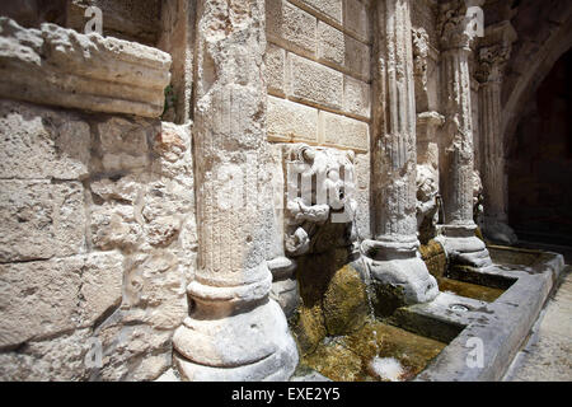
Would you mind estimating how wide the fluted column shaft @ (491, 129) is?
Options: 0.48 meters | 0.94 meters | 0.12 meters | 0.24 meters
0.24 meters
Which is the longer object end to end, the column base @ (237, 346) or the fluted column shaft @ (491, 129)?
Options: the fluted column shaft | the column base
the fluted column shaft
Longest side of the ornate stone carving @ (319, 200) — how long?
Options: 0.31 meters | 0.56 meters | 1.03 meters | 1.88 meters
0.56 meters
